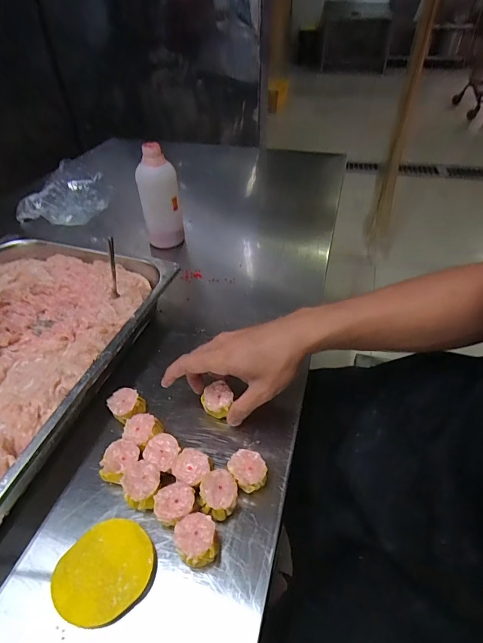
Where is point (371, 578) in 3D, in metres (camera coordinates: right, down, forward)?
(0.152, 0.299, 0.428)

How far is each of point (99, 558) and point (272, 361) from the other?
0.237 m

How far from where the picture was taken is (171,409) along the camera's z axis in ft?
1.496

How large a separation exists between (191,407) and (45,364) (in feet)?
0.607

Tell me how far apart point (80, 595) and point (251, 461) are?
181 millimetres

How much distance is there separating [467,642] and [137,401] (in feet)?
1.273

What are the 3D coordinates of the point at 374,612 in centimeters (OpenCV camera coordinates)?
(14.6, 31.9, 40.3)

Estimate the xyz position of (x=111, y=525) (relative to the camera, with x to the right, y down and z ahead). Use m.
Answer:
(-0.122, 0.191, 0.344)

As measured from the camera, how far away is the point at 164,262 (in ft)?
1.868

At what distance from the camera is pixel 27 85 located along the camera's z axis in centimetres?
170.3

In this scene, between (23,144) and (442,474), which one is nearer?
(442,474)

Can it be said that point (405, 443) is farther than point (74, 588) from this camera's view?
Yes

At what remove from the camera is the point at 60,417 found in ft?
1.217

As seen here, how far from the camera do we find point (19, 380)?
433 millimetres

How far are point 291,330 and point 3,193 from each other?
5.684 feet

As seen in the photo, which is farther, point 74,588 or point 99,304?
point 99,304

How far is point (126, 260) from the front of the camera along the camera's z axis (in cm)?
58.9

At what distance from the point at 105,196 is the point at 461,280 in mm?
740

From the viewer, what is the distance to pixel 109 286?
545 mm

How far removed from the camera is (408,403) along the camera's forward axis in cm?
44.4

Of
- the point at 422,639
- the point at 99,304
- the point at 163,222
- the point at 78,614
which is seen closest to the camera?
the point at 78,614

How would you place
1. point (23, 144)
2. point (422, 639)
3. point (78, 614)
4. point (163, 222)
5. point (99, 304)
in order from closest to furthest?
point (78, 614) → point (422, 639) → point (99, 304) → point (163, 222) → point (23, 144)

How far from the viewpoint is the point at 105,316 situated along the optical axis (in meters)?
0.500
